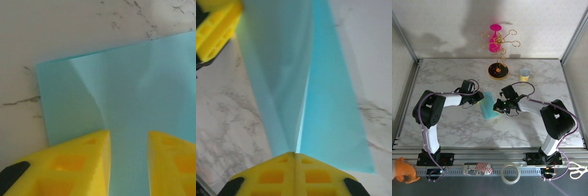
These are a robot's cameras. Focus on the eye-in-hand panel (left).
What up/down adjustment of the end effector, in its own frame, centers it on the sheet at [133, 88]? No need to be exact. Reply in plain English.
You need 2 centimeters up.
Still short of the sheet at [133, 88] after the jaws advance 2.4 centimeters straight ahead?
No.
